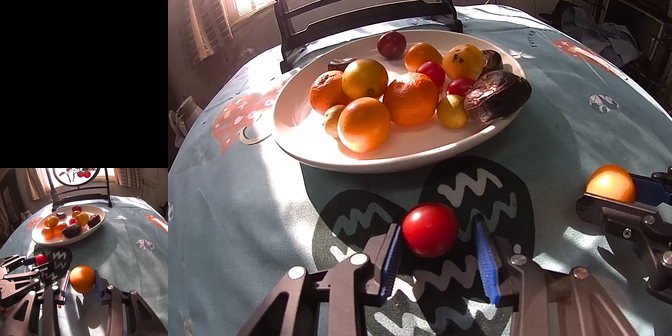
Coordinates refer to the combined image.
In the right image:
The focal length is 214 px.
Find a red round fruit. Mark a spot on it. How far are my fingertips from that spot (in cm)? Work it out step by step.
Where the fingertips would meet: pixel (437, 220), depth ≈ 13.1 cm
Red round fruit: pixel (429, 235), depth ≈ 10.0 cm
Forward = object depth - fingertip depth = 10.0 - 13.1 = -3.1 cm
Right of the fingertips ≈ -0.4 cm
Down from the fingertips ≈ 0.0 cm
Straight-line distance = √(forward² + right² + down²) = √((-3.1)² + (-0.4)² + 0.0²) = 3.1 cm
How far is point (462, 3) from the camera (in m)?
0.848
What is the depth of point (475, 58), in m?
0.174
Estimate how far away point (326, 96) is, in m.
0.160
